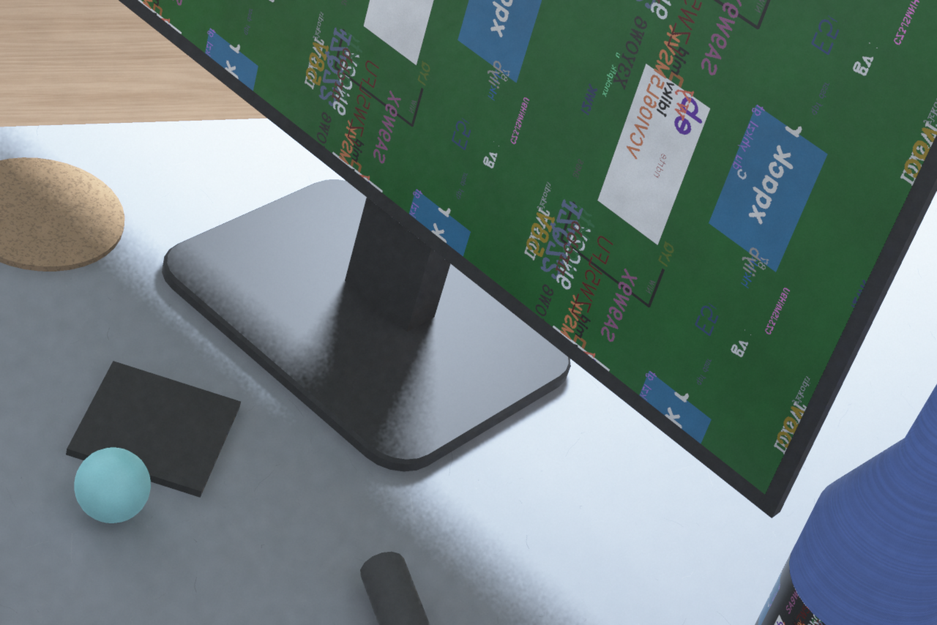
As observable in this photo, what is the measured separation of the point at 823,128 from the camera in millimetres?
973

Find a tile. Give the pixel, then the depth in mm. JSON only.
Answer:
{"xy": [157, 426], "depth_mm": 1144}

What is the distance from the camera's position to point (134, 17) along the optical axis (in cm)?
256.7

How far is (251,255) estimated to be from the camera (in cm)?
126.6

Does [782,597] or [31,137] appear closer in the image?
[782,597]

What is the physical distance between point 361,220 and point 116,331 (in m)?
0.161

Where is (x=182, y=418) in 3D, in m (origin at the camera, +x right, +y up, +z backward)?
(-0.161, -0.060, -1.153)

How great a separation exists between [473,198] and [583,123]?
0.334 feet

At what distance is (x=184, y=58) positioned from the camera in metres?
2.526

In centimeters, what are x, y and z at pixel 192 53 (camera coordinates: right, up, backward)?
(-17.2, 16.1, -127.3)

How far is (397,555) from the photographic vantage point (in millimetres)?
1088

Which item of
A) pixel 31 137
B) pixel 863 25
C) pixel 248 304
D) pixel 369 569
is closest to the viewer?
pixel 863 25

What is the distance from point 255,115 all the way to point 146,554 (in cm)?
144.3

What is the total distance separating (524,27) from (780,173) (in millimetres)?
167

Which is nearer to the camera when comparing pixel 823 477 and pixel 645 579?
pixel 645 579

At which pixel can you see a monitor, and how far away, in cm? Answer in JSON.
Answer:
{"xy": [573, 203], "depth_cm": 110.0}

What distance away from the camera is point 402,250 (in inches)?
48.12

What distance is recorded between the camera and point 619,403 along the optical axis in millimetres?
1259

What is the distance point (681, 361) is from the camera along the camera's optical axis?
108.9 centimetres
